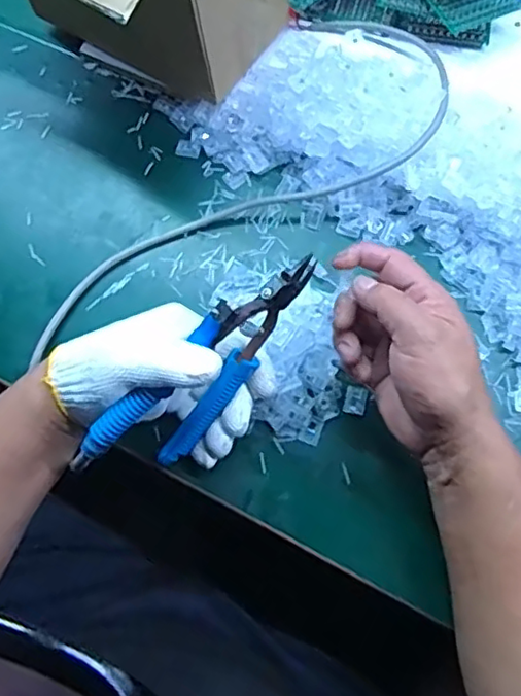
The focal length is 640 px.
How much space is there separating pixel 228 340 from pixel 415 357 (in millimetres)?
130

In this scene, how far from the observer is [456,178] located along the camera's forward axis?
0.501m

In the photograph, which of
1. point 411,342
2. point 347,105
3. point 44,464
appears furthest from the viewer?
point 347,105

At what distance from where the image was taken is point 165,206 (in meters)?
0.554

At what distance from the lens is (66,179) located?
0.565 meters

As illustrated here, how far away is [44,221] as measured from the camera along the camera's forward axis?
1.813 feet

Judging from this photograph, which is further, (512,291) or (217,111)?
(217,111)

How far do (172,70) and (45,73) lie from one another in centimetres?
12.9

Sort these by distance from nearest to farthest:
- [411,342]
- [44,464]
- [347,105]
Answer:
1. [411,342]
2. [44,464]
3. [347,105]

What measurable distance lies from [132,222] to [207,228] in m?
0.066

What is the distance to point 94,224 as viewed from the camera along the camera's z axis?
55.1 centimetres

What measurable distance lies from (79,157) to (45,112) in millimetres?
60

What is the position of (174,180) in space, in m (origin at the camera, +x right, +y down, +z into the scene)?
(-0.077, -0.151, 0.561)

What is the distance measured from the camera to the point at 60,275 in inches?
21.19

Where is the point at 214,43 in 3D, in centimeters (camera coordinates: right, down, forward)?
(-3.8, -25.0, 49.7)

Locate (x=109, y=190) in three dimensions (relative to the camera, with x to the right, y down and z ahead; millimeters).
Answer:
(-135, -141, 561)

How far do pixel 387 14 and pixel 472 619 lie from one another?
1.660 feet

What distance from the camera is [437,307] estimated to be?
15.85 inches

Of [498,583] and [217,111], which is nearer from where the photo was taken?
[498,583]

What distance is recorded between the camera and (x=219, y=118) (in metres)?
0.559

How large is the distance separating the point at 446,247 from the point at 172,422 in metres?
0.261

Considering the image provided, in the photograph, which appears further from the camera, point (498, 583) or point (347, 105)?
point (347, 105)

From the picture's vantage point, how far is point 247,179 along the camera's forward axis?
55.6cm
